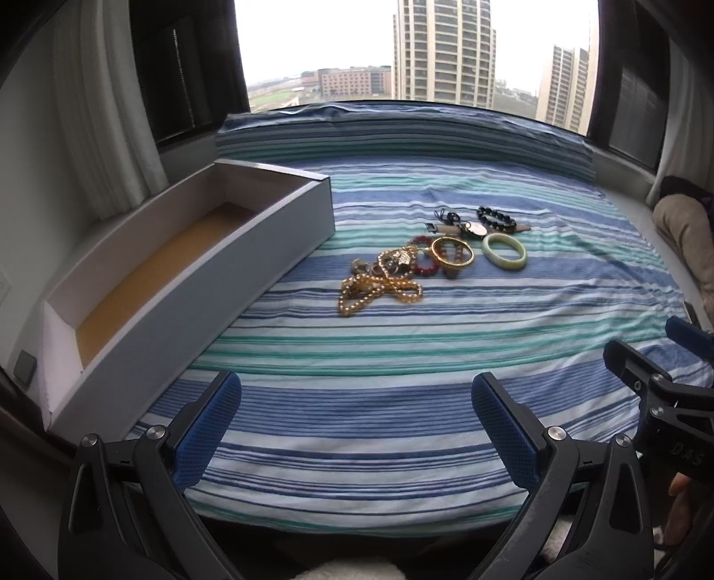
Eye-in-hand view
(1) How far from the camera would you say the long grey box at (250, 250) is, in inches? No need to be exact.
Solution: 12
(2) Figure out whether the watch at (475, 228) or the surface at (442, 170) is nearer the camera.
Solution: watch at (475, 228)
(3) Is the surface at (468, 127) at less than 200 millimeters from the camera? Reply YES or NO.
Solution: NO
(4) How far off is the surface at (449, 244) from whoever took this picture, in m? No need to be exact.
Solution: 0.40
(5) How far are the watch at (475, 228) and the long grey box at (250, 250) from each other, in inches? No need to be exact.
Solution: 14
